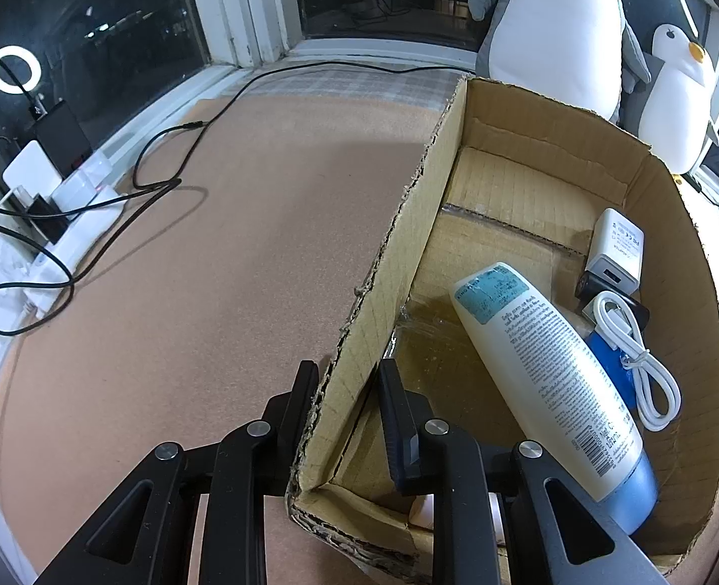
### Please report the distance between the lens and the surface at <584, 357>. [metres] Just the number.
0.100

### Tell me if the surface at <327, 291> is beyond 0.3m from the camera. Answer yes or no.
no

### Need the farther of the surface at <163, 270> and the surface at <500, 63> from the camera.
surface at <500, 63>

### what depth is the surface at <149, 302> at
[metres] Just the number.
0.161

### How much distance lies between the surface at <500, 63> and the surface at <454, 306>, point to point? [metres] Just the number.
0.286

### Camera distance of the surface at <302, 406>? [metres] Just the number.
0.085

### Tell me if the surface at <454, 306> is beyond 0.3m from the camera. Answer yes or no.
no

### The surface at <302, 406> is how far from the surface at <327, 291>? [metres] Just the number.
0.082

